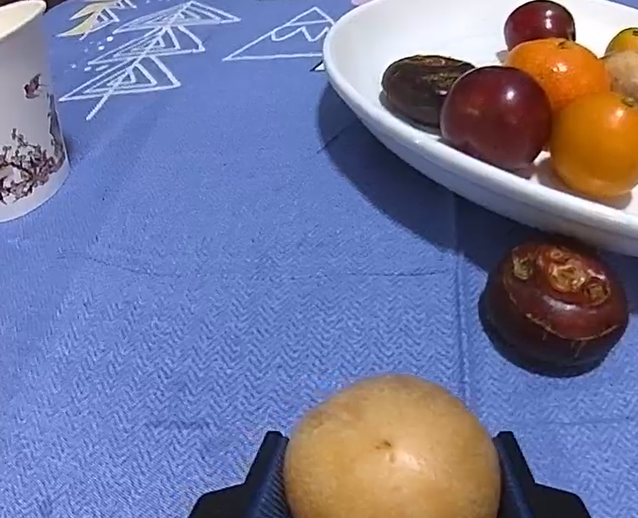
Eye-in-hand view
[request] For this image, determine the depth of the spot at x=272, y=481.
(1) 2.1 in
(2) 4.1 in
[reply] (2)
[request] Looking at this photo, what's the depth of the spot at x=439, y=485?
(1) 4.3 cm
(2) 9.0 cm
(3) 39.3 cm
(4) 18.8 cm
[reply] (2)
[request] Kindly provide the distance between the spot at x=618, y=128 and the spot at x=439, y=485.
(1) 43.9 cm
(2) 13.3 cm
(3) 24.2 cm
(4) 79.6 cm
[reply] (2)
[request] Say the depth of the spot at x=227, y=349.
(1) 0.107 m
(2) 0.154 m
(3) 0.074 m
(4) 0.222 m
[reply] (2)
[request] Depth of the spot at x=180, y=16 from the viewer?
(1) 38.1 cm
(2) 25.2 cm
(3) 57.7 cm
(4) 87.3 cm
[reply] (1)
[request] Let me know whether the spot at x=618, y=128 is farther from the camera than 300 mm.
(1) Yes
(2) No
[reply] (2)
